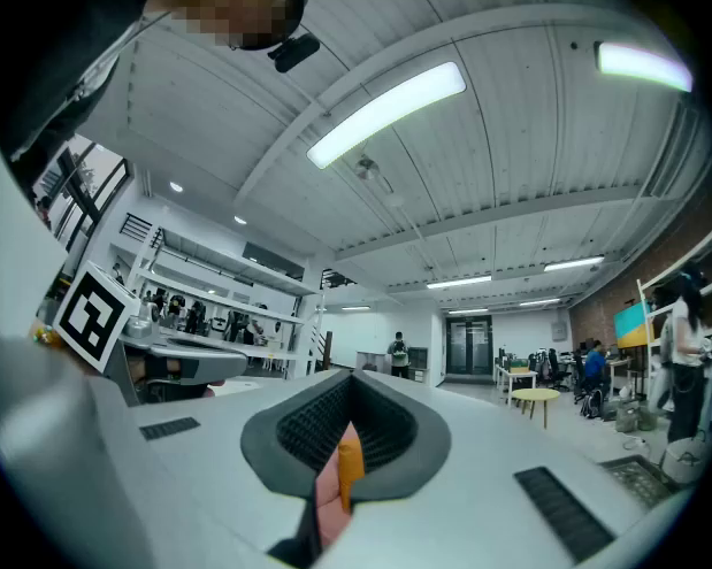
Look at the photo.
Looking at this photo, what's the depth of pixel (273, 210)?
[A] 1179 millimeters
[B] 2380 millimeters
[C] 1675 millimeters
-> B
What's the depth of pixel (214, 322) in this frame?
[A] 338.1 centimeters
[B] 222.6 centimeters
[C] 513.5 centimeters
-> C
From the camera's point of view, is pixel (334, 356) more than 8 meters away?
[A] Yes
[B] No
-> B
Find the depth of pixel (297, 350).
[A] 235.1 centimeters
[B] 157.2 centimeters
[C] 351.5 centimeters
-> A
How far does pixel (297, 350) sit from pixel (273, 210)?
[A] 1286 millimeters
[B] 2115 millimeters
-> B
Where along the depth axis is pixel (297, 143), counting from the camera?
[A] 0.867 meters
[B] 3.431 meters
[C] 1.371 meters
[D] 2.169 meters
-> C
